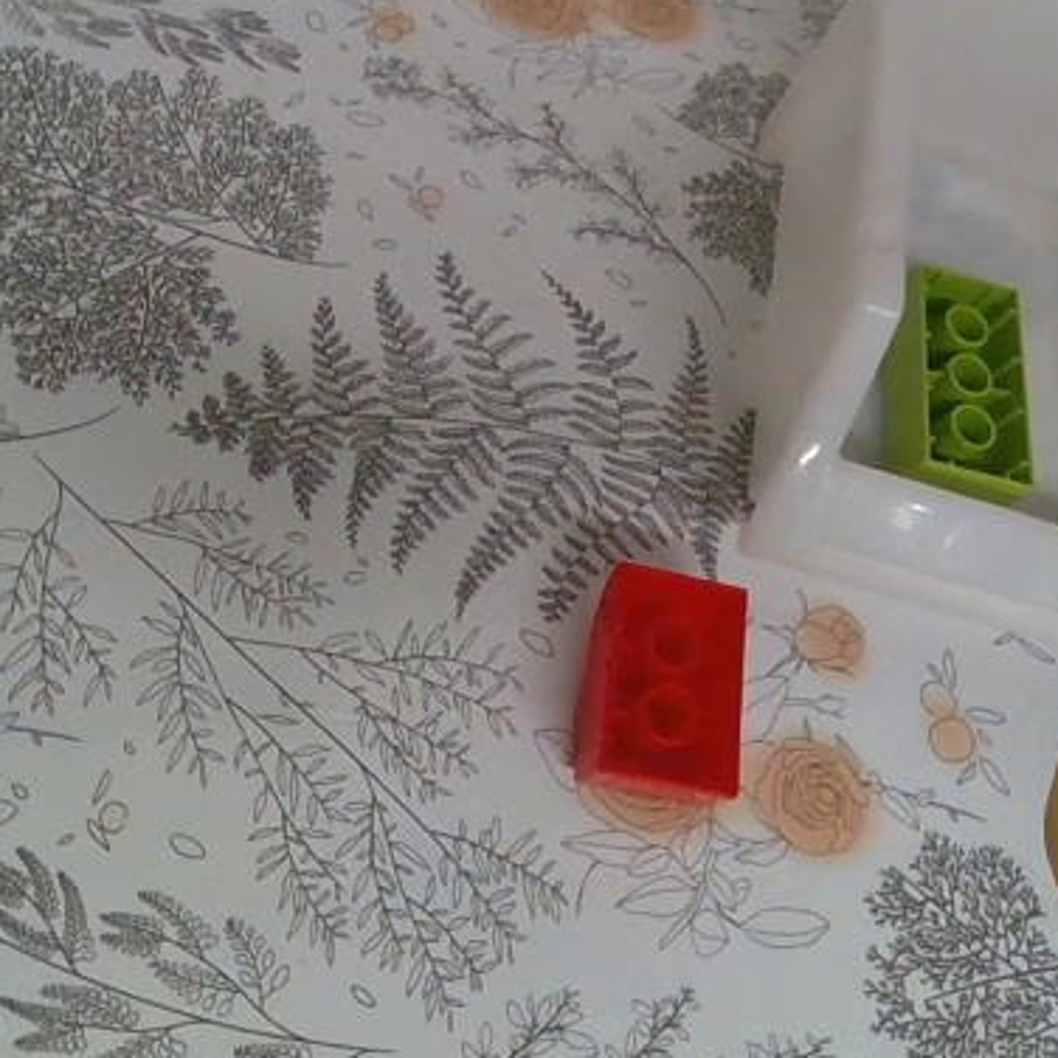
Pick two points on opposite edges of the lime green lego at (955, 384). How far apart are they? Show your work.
True size: about 3.9 cm
Edges: (885, 389), (1022, 380)
Size in pixels = sqrt((1022 - 885)^2 + (389 - 380)^2) = 137 px
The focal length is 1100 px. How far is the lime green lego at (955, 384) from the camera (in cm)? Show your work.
Depth = focal length * true size / size in pixels = 1100 * 3.9 / 137 = 31.3 cm
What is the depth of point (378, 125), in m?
0.324
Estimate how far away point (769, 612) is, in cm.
28.1
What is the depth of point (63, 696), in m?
0.237
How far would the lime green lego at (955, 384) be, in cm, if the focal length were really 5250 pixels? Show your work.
Depth = focal length * true size / size in pixels = 5250 * 3.9 / 137 = 149.5 cm
